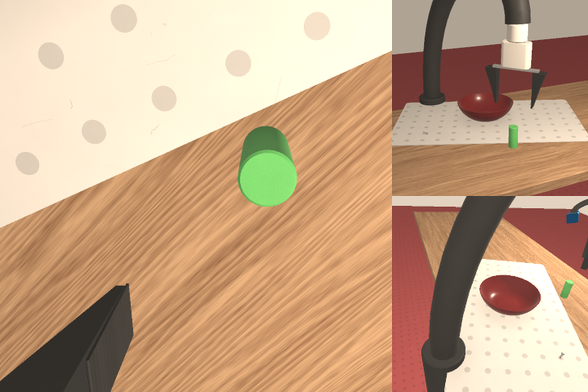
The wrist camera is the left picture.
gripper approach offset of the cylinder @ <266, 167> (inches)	2.6
